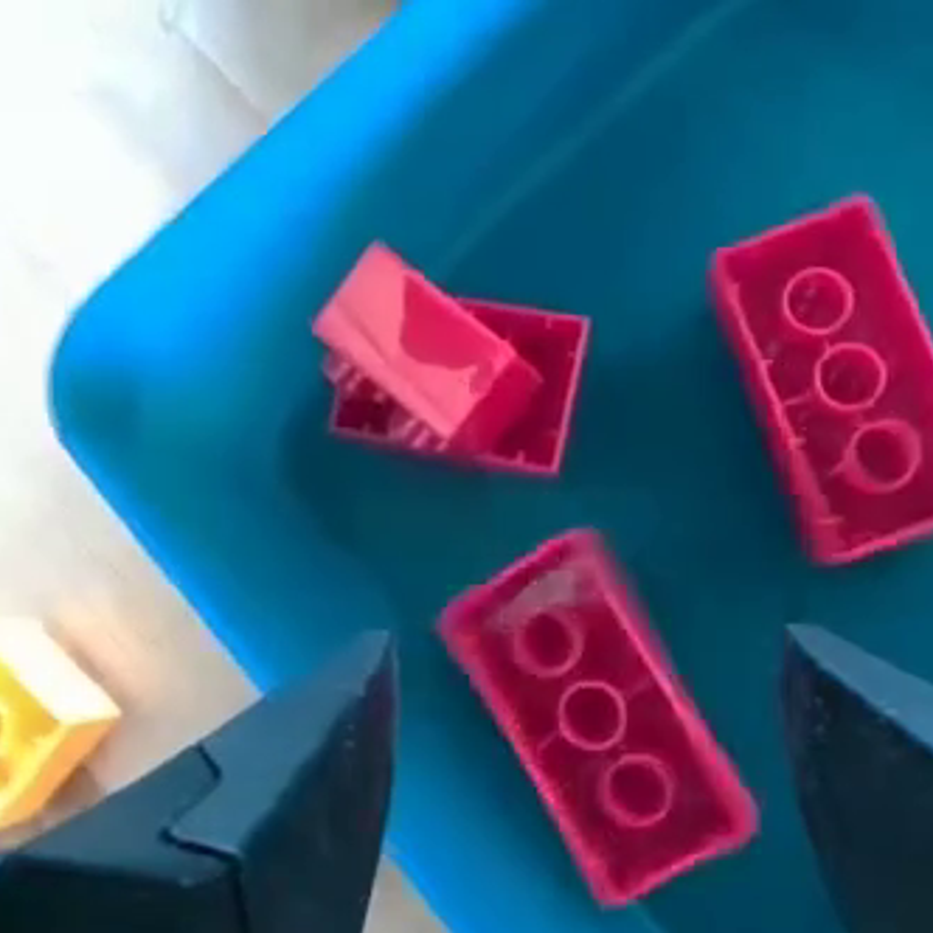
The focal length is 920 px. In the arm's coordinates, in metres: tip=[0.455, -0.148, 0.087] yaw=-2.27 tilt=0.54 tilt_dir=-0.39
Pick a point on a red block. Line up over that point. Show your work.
Red block: at (552, 642)
Where the gripper would land: (625, 658)
Error right in the picture: about -0.015 m
Error up in the picture: about 0.003 m
Picture right, in the arm's axes = (cos(yaw), sin(yaw)) = (cos(-2.27), sin(-2.27)) = (-0.644, -0.765)
Picture up, in the arm's axes = (-sin(yaw), cos(yaw)) = (0.765, -0.644)
Move = error right * picture right + error up * picture up = -0.015 * (-0.644, -0.765) + 0.003 * (0.765, -0.644) = (0.012, 0.010) m
Target = tip + move = (0.455, -0.148) + (0.012, 0.010) = (0.467, -0.138) m
Length of the move = sqrt(0.012^2 + 0.010^2) = 0.016 m
Lined up before moving (within 0.02 m)? 0.016 < 0.02, so yes
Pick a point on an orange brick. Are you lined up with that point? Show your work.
Orange brick: at (1, 718)
Where the gripper would land: (625, 658)
Error right in the picture: about -0.132 m
Error up in the picture: about -0.013 m
Picture right, in the arm's axes = (cos(yaw), sin(yaw)) = (cos(-2.27), sin(-2.27)) = (-0.644, -0.765)
Picture up, in the arm's axes = (-sin(yaw), cos(yaw)) = (0.765, -0.644)
Move = error right * picture right + error up * picture up = -0.132 * (-0.644, -0.765) + (-0.013) * (0.765, -0.644) = (0.075, 0.109) m
Target = tip + move = (0.455, -0.148) + (0.075, 0.109) = (0.530, -0.039) m
Length of the move = sqrt(0.075^2 + 0.109^2) = 0.132 m
Lined up (within 0.02 m)? 0.132 >= 0.02, so no
